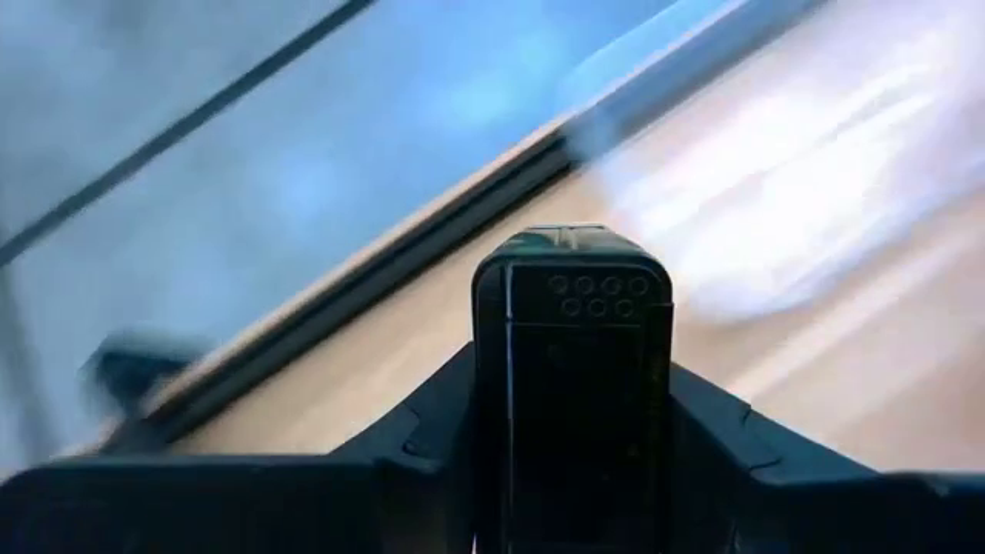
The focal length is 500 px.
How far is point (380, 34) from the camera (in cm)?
135.2
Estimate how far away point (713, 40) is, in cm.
27.8
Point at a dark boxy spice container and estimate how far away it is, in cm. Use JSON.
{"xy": [573, 403], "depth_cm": 7.7}
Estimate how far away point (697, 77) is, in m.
0.286
